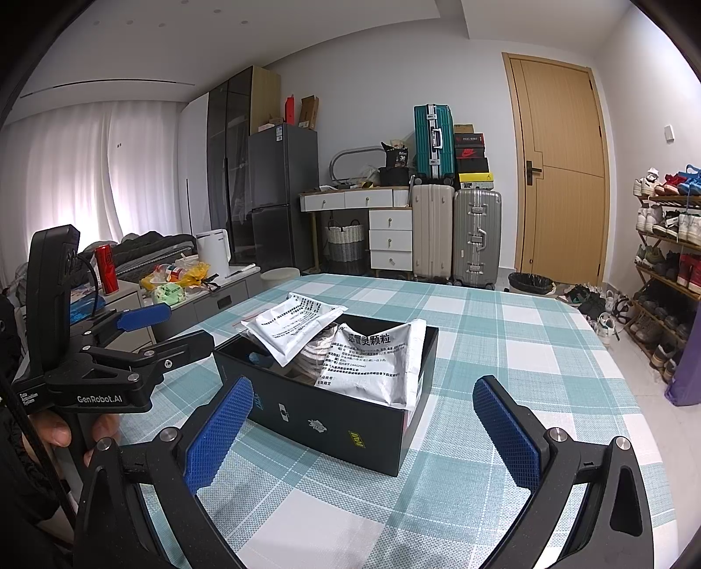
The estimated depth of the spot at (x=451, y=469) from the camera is 17.3 cm.
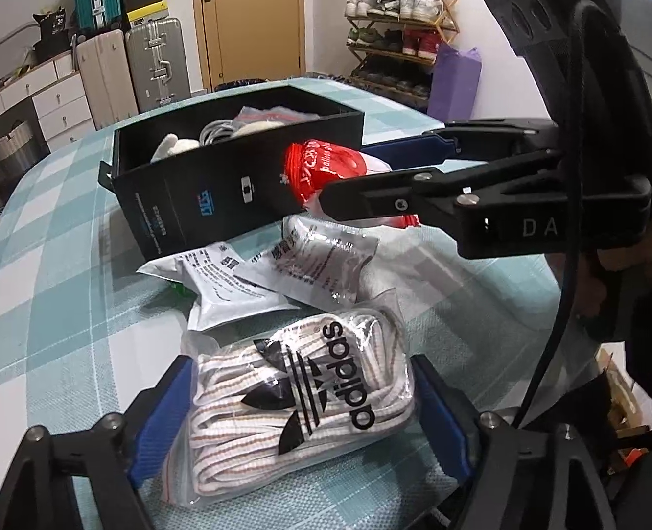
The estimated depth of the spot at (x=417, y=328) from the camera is 16.2 cm.
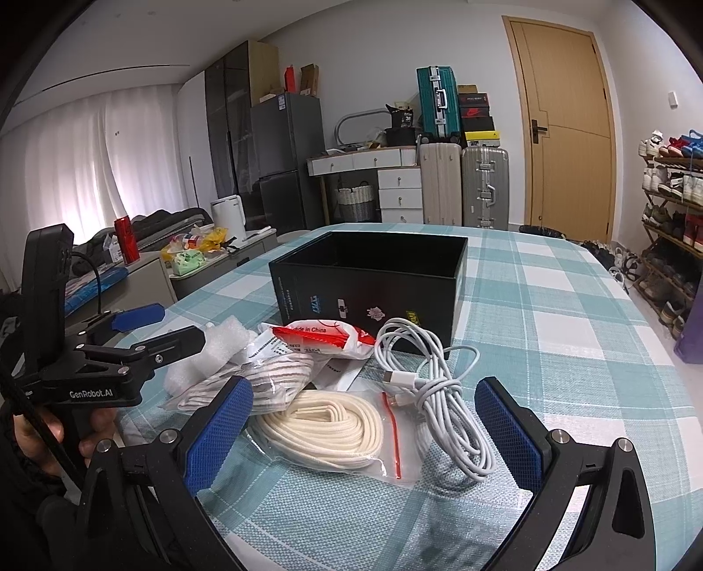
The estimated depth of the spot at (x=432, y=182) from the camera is 179.2 cm.
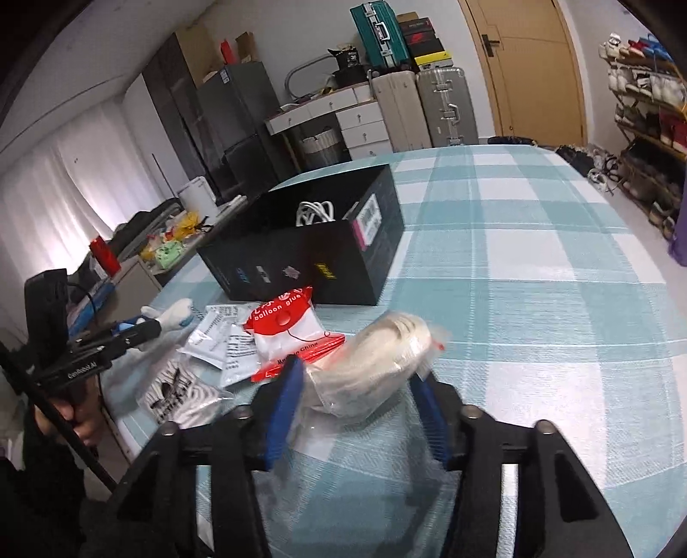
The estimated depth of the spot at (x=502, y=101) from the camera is 147.7 cm.
